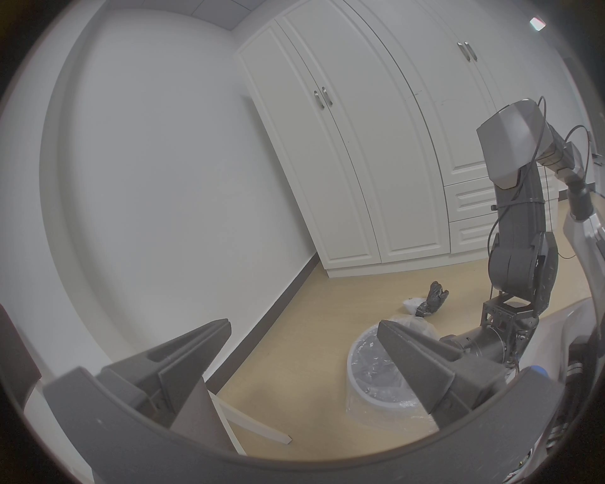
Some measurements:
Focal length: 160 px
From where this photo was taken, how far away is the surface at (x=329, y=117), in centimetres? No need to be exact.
69 centimetres or so.
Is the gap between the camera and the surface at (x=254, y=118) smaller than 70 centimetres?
No
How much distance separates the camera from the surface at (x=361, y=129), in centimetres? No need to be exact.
About 66 centimetres.
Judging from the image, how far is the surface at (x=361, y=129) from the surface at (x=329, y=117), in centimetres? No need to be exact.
I get 18 centimetres.
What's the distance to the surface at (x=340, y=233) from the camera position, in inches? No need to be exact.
Looks like 38 inches.
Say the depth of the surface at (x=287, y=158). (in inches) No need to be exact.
35 inches from the camera.
